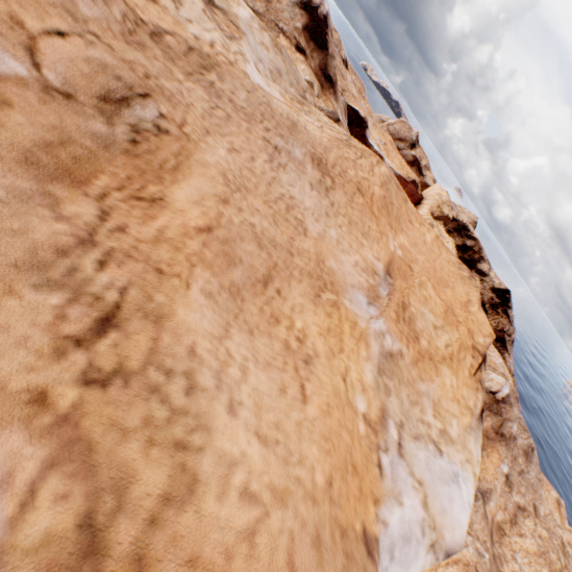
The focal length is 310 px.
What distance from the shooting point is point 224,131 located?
5.96m

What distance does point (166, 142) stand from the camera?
4.83m

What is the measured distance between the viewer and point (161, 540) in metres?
2.09

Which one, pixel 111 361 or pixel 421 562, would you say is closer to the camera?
pixel 111 361

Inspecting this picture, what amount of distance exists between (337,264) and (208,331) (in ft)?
11.9

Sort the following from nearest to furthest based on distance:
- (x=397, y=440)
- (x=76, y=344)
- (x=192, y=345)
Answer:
(x=76, y=344) → (x=192, y=345) → (x=397, y=440)

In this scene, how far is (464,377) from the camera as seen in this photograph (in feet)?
24.6

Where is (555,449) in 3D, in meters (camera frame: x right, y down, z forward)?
(55.17, 33.51, 62.07)

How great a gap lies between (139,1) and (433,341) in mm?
9135

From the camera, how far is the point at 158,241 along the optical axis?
12.7ft

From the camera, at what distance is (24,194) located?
316 cm

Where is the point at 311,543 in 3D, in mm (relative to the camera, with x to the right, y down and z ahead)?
(226, 2234, 2619)

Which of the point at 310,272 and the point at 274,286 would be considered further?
the point at 310,272

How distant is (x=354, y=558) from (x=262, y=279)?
3.54 meters

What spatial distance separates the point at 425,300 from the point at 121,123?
748 cm

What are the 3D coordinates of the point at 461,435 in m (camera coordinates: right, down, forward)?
(3.68, 3.12, 6.35)

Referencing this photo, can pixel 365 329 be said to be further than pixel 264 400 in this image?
Yes

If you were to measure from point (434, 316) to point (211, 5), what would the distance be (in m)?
9.84

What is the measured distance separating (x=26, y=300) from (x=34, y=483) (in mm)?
1479

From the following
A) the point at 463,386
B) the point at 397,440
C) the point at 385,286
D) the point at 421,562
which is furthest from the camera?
the point at 463,386

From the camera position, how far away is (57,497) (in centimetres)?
205

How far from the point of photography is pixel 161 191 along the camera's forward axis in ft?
14.6

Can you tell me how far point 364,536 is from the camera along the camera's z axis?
3398 mm
